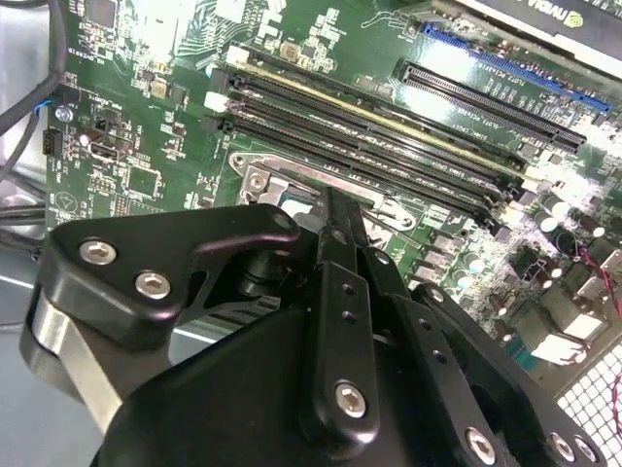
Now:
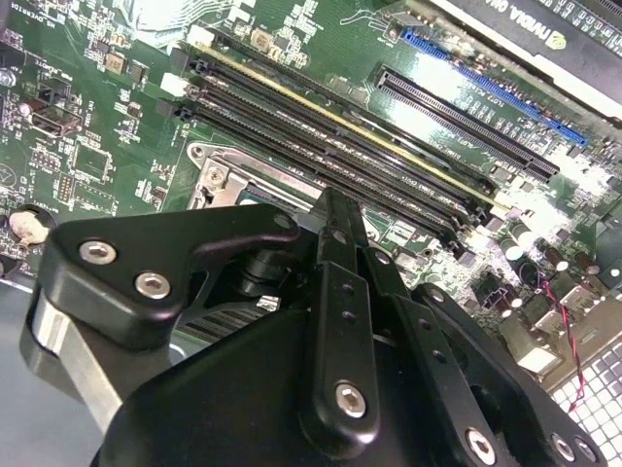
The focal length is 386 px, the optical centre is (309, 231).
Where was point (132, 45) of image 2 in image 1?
[173, 70]
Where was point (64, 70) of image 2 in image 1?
[114, 101]
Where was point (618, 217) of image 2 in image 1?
out of view
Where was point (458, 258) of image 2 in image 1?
[494, 235]
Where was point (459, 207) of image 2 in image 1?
[490, 186]
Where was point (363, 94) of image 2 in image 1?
[389, 90]
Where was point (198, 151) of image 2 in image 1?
[239, 160]
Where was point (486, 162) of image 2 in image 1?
[512, 140]
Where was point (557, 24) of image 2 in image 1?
[573, 5]
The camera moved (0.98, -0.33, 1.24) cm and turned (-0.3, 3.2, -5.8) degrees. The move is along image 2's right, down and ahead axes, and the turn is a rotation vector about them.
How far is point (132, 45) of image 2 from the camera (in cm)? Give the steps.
Same point in image 1: (173, 70)
Lens distortion: small
With the camera's turn undone = (173, 70) rotated by (0.3, -3.2, 5.8) degrees = (166, 50)
Disparity in x = 166 - 132 = 34 px
Pixels from centre = 166 - 309 = -143 px
Depth = (focal length × move right - pixels from centre × move ahead) / disparity = (386 × 0.98 - (-143) × 1.24) / 34 = (378.28 - (-177.32)) / 34 = 555.6 / 34 = 16.3 cm
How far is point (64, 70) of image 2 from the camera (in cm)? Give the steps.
Same point in image 1: (114, 101)
Lens distortion: small
With the camera's turn undone = (114, 101) rotated by (0.3, -3.2, 5.8) degrees = (101, 74)
Disparity in x = 101 - 64 = 37 px
Pixels from centre = 101 - 309 = -208 px
Depth = (focal length × move right - pixels from centre × move ahead) / disparity = (386 × 0.98 - (-208) × 1.24) / 37 = (378.28 - (-257.92)) / 37 = 636.2 / 37 = 17.2 cm
